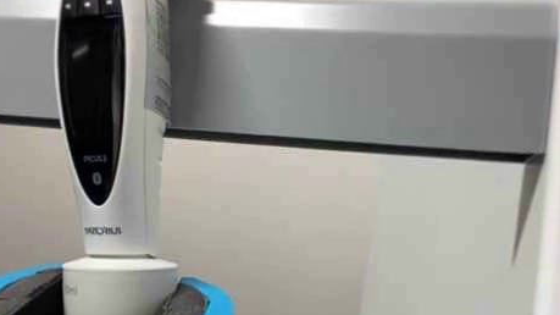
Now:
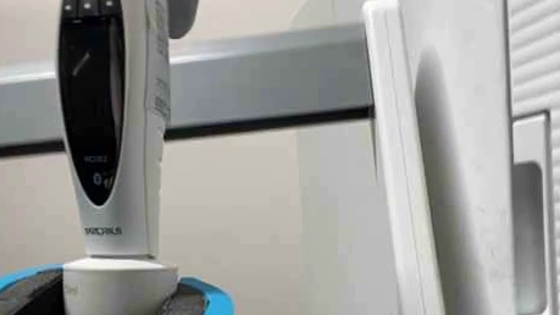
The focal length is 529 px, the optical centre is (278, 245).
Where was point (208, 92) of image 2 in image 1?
[286, 83]
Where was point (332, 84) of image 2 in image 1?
[483, 104]
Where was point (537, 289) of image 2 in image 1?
out of view
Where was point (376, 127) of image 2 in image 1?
[538, 184]
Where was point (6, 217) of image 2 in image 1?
hidden
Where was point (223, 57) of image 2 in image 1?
[320, 31]
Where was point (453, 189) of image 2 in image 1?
out of view
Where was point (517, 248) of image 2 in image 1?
out of view
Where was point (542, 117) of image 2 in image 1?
out of view
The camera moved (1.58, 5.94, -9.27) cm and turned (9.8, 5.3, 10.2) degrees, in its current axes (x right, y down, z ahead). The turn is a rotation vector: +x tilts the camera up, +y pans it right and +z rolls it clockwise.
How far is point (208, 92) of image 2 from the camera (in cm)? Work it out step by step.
In image 1: (286, 83)
Lens distortion: small
Without the rotation = (286, 83) rotated by (-9.8, -5.3, -10.2) degrees = (218, 182)
Parallax in y = 182 - 92 = 90 px
Pixels from centre = 182 - 245 = -63 px
Depth = (focal length * move down - pixels from centre * move ahead) / parallax = (529 * 5.94 - (-63) * (-9.27)) / 90 = (3142.26 - 584.01) / 90 = 2558.25 / 90 = 28.4 cm
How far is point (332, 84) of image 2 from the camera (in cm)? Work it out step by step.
In image 1: (483, 104)
Lens distortion: small
Without the rotation = (483, 104) rotated by (-9.8, -5.3, -10.2) degrees = (404, 172)
Parallax in y = 172 - 84 = 88 px
Pixels from centre = 172 - 245 = -73 px
Depth = (focal length * move down - pixels from centre * move ahead) / parallax = (529 * 5.94 - (-73) * (-9.27)) / 88 = (3142.26 - 676.71) / 88 = 2465.55 / 88 = 28.0 cm
